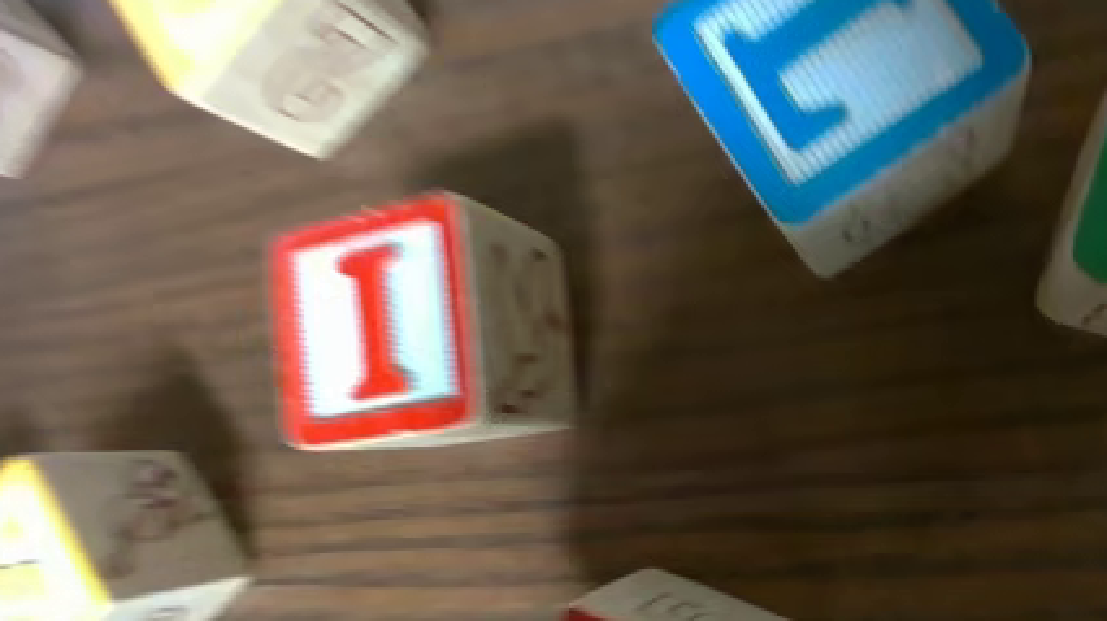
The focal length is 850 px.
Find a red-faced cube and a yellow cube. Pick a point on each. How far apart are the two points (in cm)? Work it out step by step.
Red-faced cube: at (419, 287), depth ≈ 10.6 cm
Yellow cube: at (284, 48), depth ≈ 12.2 cm
Difference across the image ≈ 4.5 cm
Depth difference = 12.2 − 10.6 = 1.6 cm
Total distance = √(difference across the image² + depth difference²) = √(4.5² + 1.6²) = 4.8 cm
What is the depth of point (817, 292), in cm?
12.0
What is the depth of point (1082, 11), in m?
0.109
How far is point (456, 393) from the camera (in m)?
0.104
